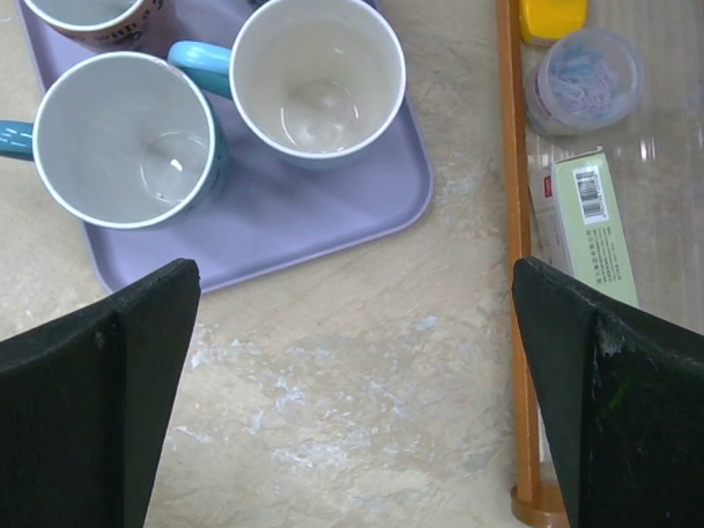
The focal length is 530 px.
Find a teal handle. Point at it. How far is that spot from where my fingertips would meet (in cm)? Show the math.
Where the fingertips would meet: at (354, 267), depth ≈ 15.0 cm
Teal handle: at (3, 137), depth ≈ 25.0 cm
Ahead = object depth − fingertip depth = 25.0 − 15.0 = 10.0 cm
Right of the fingertips ≈ -16.8 cm
Down from the fingertips ≈ -5.1 cm
Total distance = √(ahead² + right² + down²) = √(10.0² + (-16.8)² + (-5.1)²) = 20.2 cm
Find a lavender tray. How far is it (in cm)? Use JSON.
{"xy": [279, 216], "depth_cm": 34.6}
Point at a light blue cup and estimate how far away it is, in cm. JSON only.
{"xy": [312, 72], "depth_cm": 32.8}
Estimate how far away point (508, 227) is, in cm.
33.8
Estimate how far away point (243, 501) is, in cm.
33.7
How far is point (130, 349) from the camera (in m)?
0.105
